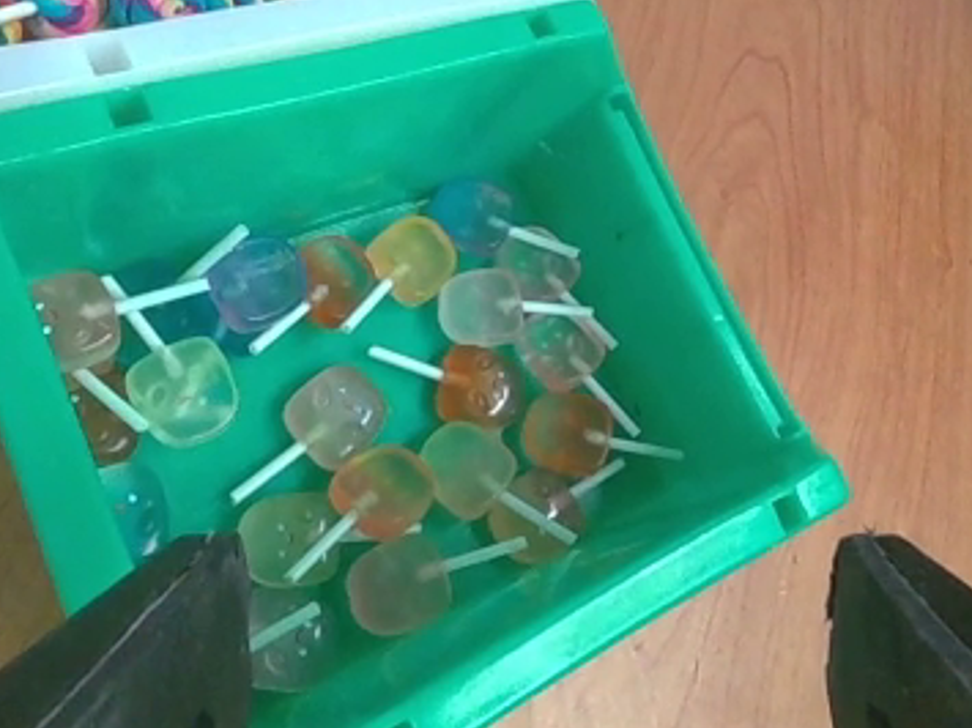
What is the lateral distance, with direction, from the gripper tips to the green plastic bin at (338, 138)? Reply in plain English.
Roughly 4.3 cm to the left for the green plastic bin at (338, 138).
